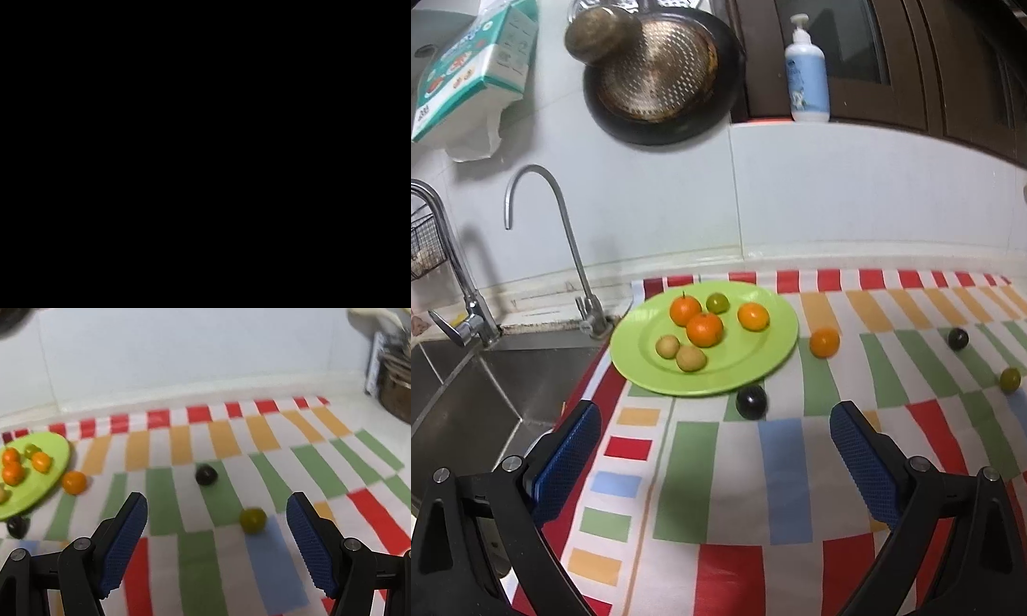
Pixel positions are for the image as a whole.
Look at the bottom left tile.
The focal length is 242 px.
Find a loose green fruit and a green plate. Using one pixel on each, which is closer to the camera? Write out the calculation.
Loose green fruit: at (253, 520), depth ≈ 22.3 cm
Green plate: at (56, 446), depth ≈ 34.3 cm
Depths: 22.3 < 34.3
Closer: loose green fruit
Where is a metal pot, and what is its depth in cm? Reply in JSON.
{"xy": [409, 400], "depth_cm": 38.7}
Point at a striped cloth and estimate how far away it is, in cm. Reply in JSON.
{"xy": [197, 571], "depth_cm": 19.5}
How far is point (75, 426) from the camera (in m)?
0.40
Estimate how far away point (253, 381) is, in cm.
46.2
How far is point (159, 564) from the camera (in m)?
0.20
